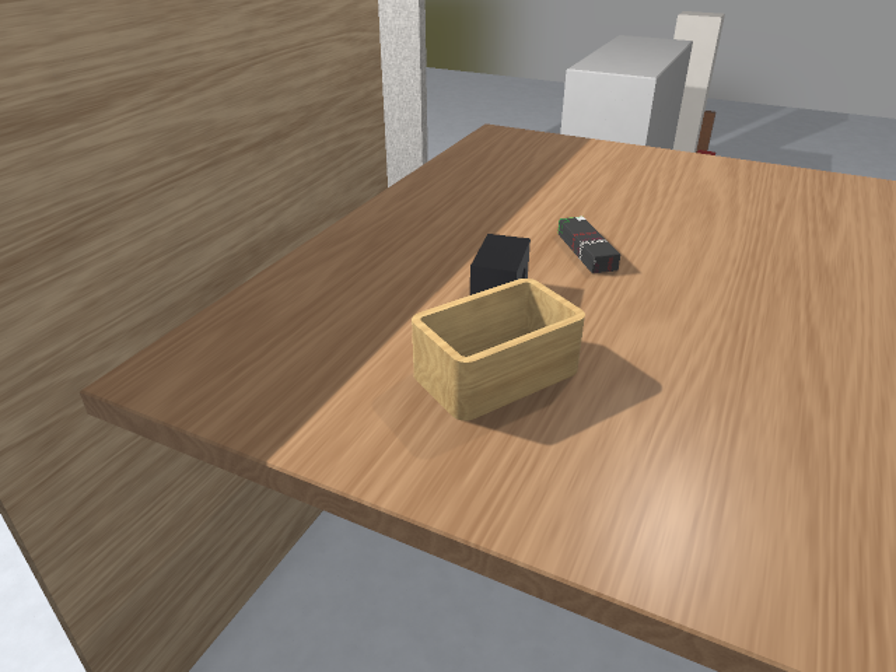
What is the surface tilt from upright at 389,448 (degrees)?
90
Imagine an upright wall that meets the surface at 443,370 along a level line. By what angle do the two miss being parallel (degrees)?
0
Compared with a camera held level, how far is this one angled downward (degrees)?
34
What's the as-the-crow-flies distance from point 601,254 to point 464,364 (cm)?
31.7
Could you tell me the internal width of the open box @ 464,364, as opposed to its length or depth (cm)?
7.2
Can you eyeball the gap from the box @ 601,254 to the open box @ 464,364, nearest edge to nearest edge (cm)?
15.1
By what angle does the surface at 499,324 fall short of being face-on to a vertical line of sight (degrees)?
90
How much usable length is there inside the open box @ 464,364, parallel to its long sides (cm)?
12.3
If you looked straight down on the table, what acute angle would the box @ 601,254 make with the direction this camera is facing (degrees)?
13
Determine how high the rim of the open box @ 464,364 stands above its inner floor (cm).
5.4
